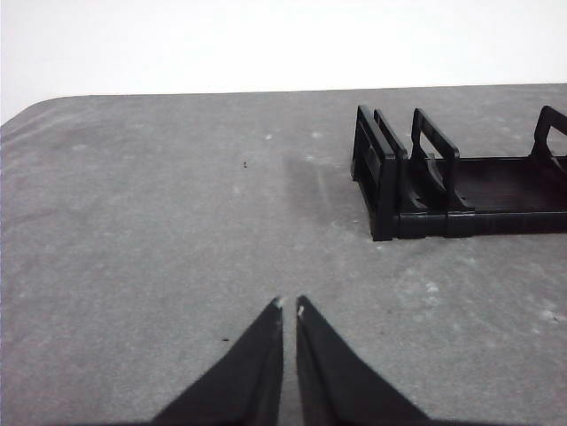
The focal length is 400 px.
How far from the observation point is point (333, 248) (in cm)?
33.4

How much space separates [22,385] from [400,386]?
21.7 centimetres

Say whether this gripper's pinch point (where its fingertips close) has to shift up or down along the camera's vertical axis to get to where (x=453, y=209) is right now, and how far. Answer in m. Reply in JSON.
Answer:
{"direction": "up", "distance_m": 0.033}

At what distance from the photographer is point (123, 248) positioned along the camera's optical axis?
338mm

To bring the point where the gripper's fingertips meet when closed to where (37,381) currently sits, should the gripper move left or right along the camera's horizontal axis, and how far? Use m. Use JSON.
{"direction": "left", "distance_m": 0.148}

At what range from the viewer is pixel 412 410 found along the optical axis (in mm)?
70

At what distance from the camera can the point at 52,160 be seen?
1.589 ft

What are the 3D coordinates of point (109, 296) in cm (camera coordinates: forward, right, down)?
(29.2, -13.1, 6.0)

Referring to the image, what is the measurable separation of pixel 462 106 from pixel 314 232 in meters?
0.409

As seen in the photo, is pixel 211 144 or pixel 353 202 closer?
pixel 353 202

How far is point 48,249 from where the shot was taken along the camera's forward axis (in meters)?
0.338

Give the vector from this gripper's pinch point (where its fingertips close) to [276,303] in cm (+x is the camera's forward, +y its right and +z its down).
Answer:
(13.2, -1.0, 2.8)

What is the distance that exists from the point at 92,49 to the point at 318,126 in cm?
40.2

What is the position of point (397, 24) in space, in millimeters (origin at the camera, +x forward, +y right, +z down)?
(666, 176, -311)

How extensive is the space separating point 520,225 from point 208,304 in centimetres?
26.7

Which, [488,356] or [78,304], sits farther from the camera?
[78,304]

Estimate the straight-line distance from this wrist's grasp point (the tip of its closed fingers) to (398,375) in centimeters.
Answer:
14.3

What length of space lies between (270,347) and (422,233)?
0.277m

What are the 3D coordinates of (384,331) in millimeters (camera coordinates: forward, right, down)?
(261, 61, 76)

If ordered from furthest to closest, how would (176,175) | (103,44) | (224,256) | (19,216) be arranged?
1. (103,44)
2. (176,175)
3. (19,216)
4. (224,256)

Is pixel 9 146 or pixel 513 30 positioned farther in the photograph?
pixel 513 30

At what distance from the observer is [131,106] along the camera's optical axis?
0.649m

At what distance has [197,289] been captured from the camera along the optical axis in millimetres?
297

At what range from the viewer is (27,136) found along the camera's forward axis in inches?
21.59

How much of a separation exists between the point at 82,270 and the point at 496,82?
28.70 inches

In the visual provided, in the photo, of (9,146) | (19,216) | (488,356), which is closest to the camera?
(488,356)

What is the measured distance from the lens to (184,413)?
6.9cm
